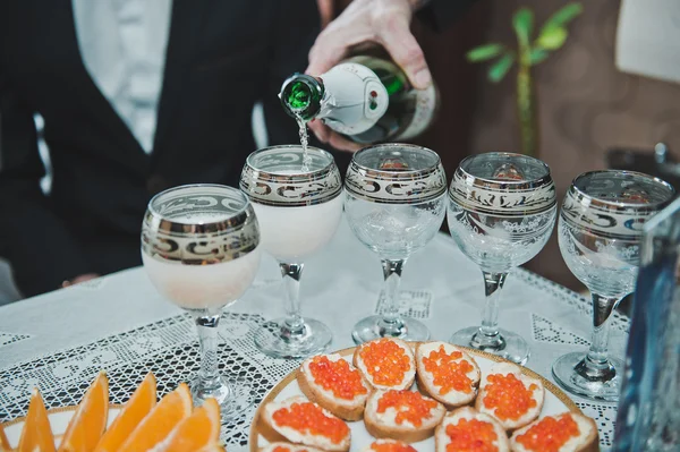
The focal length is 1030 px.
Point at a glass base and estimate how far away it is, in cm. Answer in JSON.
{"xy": [494, 346], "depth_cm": 78.8}
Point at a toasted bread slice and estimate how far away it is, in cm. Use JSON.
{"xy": [401, 415], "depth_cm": 65.2}
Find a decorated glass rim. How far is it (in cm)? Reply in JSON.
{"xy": [201, 192], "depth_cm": 70.1}
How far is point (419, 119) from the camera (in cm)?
93.4
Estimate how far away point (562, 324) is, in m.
0.831
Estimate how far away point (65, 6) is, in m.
1.091
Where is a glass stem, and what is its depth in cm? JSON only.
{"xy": [600, 341], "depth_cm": 75.8}
